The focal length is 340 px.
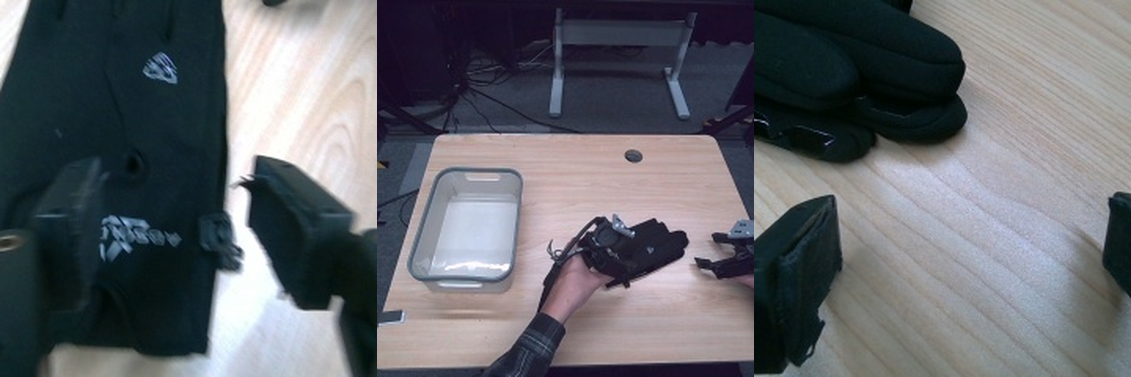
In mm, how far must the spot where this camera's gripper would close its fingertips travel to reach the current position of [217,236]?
46

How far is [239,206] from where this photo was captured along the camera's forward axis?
0.555 feet

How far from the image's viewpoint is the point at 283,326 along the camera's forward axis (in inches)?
6.05

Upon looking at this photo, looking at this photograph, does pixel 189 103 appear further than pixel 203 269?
Yes

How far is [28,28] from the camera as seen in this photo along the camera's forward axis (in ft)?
0.570

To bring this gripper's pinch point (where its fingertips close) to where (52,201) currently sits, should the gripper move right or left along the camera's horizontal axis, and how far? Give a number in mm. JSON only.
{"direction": "left", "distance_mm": 30}

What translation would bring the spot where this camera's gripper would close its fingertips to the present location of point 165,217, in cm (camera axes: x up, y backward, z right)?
(-1.0, -3.5, -0.8)

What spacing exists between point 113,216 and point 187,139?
55mm

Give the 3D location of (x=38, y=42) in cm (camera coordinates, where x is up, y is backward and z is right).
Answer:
(7.7, -17.3, -8.0)

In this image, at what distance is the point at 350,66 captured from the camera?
221 millimetres

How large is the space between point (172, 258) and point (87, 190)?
68mm

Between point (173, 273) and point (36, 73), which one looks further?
point (36, 73)

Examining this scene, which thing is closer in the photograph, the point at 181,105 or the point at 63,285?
the point at 63,285

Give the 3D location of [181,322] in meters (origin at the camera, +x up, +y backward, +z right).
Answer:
(-0.052, -0.131, -0.003)

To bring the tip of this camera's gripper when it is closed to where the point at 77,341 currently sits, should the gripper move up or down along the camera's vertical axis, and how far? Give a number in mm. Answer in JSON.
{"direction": "down", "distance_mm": 53}

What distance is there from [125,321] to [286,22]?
0.669ft

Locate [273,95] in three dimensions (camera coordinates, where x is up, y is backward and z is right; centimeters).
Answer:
(5.3, -20.0, 4.8)

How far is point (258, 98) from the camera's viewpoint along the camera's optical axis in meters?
0.197

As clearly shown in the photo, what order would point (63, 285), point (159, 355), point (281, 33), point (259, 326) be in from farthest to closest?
point (281, 33), point (259, 326), point (159, 355), point (63, 285)

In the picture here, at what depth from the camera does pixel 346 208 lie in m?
0.081

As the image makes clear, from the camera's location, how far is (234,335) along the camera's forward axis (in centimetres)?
14.7

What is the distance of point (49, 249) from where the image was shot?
73 millimetres

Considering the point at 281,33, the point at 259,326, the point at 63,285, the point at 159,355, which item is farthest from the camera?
the point at 281,33

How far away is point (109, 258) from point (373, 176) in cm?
14.7

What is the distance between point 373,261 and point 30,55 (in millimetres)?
176

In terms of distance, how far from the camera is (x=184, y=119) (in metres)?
0.173

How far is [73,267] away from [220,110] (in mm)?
131
